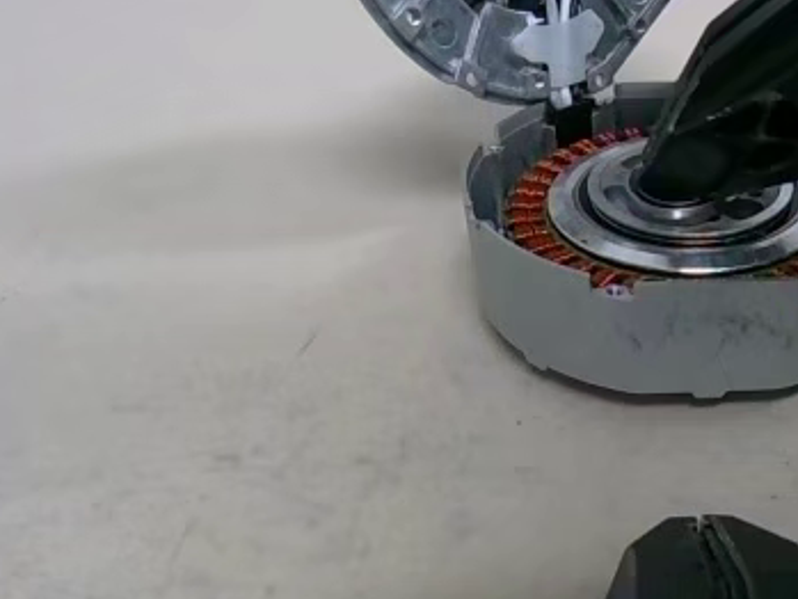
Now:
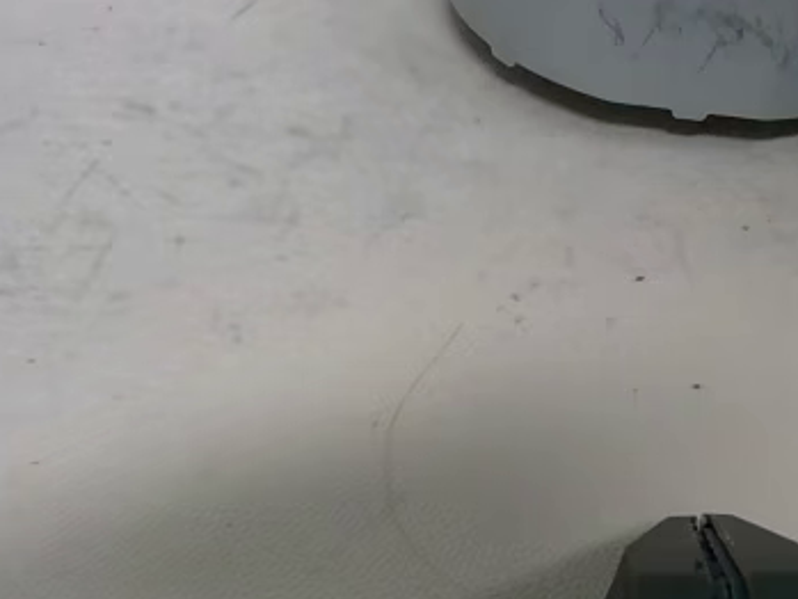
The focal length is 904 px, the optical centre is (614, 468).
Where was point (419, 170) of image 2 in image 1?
[472, 484]
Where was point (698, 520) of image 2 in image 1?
on the gripper
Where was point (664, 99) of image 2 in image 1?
[684, 385]
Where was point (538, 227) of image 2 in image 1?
[583, 528]
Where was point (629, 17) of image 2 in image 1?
[643, 328]
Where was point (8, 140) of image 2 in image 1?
[119, 509]
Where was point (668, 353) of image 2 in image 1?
out of view
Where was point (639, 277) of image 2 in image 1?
hidden
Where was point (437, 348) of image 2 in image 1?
out of view
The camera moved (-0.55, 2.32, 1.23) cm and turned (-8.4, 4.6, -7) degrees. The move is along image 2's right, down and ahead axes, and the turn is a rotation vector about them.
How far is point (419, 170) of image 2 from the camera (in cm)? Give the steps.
Match in image 1: (472, 484)
Lens distortion: small
Without the rotation = (472, 484) rotated by (8.4, -4.6, 7) degrees = (402, 328)
Disparity in y = 328 - 170 = 158 px
Pixels from centre = 328 - 468 = -140 px
Depth = (focal length * move down - pixels from centre * move ahead) / disparity = (904 * 2.32 - (-140) * 1.23) / 158 = (2097.28 - (-172.2)) / 158 = 2269.48 / 158 = 14.4 cm
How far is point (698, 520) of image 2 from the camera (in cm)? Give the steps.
Match in image 1: it moves with the camera, so can't triangulate
Estimated depth: about 10.3 cm
